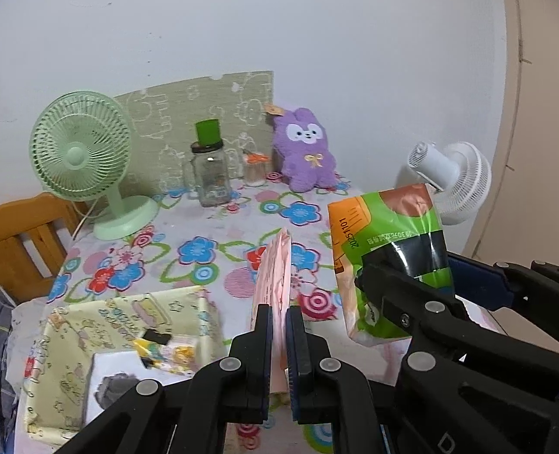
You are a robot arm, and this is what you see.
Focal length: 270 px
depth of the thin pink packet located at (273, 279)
13.5 centimeters
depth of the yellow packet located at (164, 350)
22.6 centimeters
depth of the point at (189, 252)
44.6 centimeters
